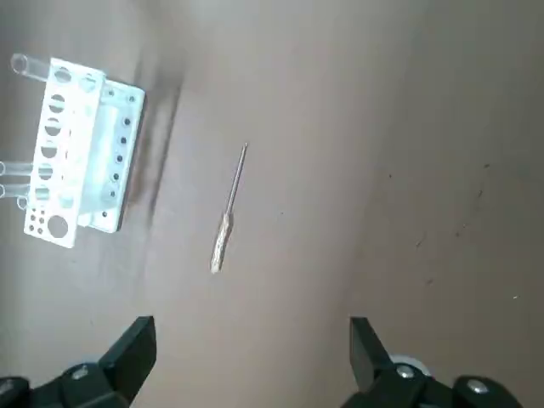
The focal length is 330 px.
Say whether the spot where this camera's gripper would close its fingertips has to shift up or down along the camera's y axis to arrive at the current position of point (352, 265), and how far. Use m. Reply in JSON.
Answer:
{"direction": "down", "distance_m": 0.030}

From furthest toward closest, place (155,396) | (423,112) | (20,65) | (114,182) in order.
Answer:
1. (155,396)
2. (114,182)
3. (423,112)
4. (20,65)

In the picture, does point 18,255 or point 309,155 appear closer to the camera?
point 309,155

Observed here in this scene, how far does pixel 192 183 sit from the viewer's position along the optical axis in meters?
0.481

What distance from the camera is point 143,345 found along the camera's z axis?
4.98 inches

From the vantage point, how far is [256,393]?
0.508m

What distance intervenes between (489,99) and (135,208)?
0.509 metres

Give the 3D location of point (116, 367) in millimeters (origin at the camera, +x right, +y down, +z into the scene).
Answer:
(-51, 53, 106)

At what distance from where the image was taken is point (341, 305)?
472 mm

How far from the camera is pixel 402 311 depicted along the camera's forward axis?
0.460 m

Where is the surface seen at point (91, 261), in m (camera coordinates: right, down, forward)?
(-0.290, 0.089, 0.522)

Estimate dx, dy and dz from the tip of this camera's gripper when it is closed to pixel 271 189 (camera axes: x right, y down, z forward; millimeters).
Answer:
(6, -76, 310)

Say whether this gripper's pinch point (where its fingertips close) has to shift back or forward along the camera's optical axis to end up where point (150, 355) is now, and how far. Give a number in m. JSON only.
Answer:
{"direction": "back", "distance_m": 0.018}

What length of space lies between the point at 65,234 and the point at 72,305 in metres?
0.191

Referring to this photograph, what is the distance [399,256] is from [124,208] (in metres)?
0.410

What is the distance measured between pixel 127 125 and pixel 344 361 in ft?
1.505

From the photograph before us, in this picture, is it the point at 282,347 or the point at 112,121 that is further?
the point at 282,347

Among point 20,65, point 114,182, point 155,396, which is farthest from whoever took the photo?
point 155,396

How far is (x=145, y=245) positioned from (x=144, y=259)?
23 mm

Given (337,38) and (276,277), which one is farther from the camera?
(276,277)

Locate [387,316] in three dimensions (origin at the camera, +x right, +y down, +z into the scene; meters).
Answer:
(0.162, 0.158, 0.464)

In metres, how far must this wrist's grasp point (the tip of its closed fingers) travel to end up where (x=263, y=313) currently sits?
0.352

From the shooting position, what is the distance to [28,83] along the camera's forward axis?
49.9cm

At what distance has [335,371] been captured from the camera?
19.11 inches

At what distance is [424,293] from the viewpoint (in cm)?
45.3

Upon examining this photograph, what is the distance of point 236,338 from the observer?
0.502 metres

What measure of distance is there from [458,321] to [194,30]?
1.788 feet
